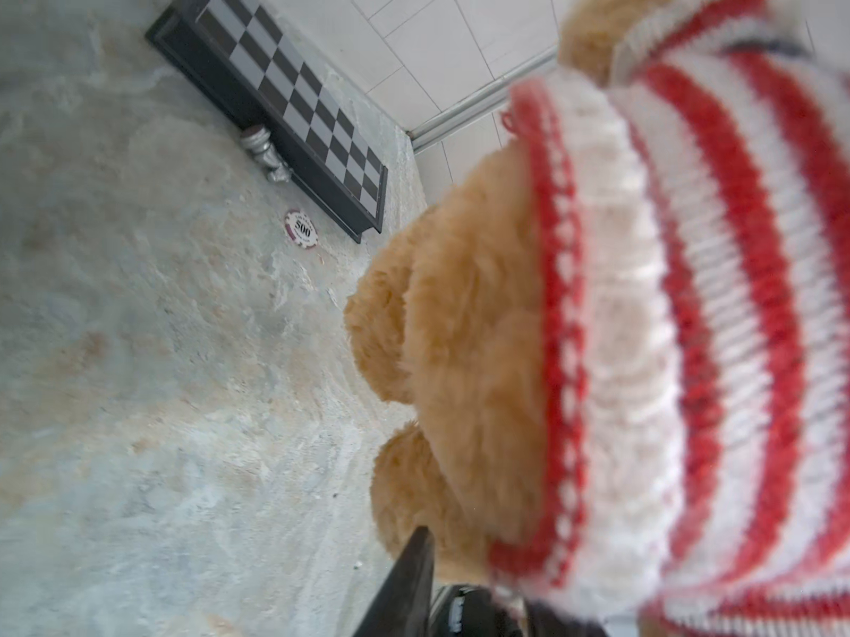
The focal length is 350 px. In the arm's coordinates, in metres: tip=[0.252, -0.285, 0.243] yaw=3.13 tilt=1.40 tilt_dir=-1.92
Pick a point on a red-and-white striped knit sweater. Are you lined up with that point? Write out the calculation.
Red-and-white striped knit sweater: at (758, 255)
Where the gripper would land if lowered vertically: (47, 608)
Error right in the picture ≈ -0.050 m (measured in the arm's xy plane; from this camera angle, the point appears right of the landing spot)
Error up in the picture ≈ 0.013 m
Picture right, in the arm's axes = (cos(yaw), sin(yaw)) = (cos(3.13), sin(3.13)) = (-1.000, 0.012)
Picture up, in the arm's axes = (-sin(yaw), cos(yaw)) = (-0.012, -1.000)
Move = error right · picture right + error up · picture up = -0.050 · (-1.000, 0.012) + 0.013 · (-0.012, -1.000) = (0.050, -0.014) m
Target = tip + move = (0.252, -0.285) + (0.050, -0.014) = (0.302, -0.299) m
Distance to move = √(0.050² + (-0.014)²) = 0.052 m
Lined up (within 0.02 m)? 0.052 ≥ 0.02, so no
